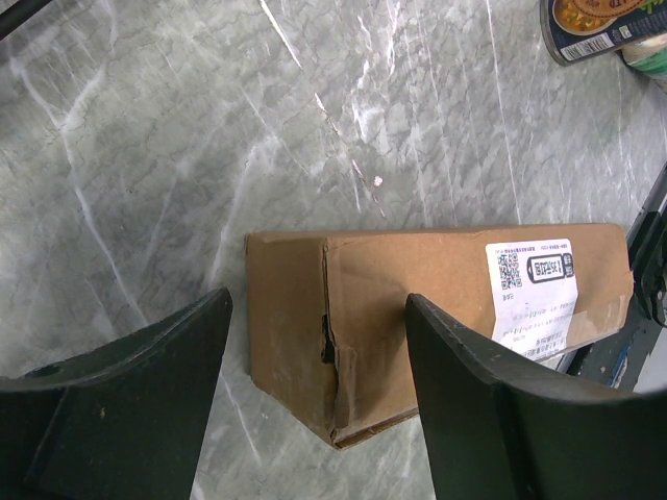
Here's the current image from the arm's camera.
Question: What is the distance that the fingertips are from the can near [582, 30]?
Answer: 33.1 cm.

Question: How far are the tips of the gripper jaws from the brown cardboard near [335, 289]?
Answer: 1.5 cm.

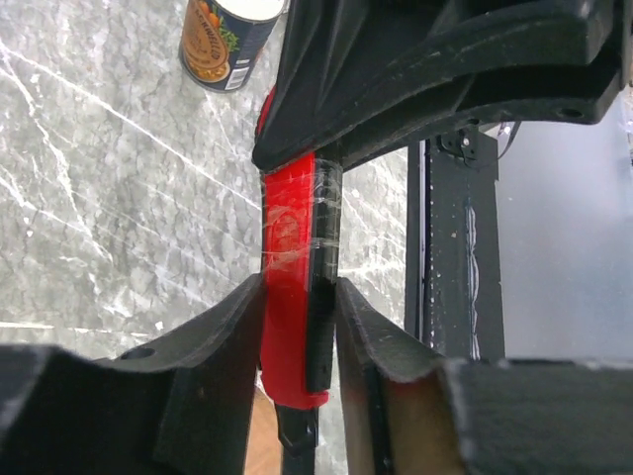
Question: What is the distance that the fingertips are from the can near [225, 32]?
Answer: 25.2 cm.

